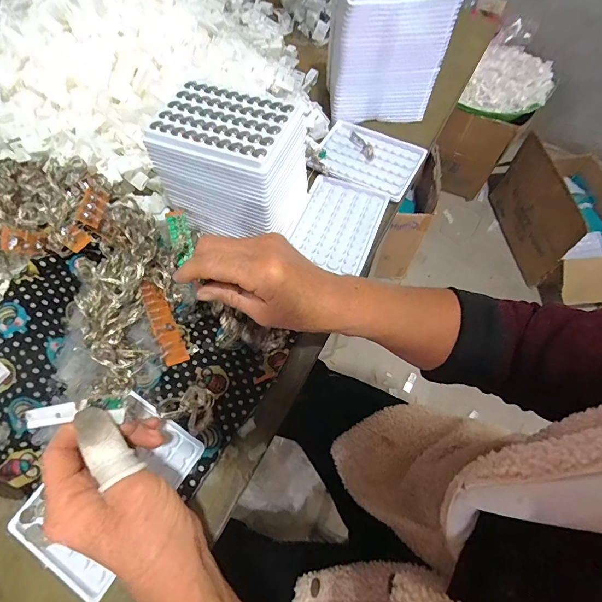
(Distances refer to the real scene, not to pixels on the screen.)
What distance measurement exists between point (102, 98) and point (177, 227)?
18.9cm

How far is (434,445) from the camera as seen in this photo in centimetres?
44.7

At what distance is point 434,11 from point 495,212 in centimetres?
105.8

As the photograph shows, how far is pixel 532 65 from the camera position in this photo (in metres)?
1.150

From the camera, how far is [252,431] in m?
0.340

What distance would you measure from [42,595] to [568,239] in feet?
4.359

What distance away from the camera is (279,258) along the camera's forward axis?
0.892 feet

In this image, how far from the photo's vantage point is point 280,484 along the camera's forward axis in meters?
0.803

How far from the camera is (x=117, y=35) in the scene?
442 mm

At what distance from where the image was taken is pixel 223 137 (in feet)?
1.098

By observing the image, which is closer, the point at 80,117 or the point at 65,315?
the point at 65,315

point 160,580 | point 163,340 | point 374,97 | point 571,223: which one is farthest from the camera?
point 571,223

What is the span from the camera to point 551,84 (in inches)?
43.51

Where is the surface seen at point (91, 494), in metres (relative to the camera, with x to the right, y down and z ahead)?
(-0.127, 0.117, 0.227)

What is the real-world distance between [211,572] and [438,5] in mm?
560

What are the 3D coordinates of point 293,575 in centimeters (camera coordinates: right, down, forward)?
(-1.0, 34.5, 47.5)

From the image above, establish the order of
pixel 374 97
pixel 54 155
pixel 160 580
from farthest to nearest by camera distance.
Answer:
pixel 374 97, pixel 54 155, pixel 160 580

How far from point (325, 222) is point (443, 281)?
86.7 centimetres

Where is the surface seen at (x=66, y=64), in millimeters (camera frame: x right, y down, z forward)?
(-271, -273, 427)

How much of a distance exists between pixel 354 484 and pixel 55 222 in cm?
42.6

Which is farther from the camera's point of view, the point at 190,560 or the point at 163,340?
the point at 163,340

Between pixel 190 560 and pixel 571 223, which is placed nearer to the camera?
pixel 190 560

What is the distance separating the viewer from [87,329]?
35.9 centimetres
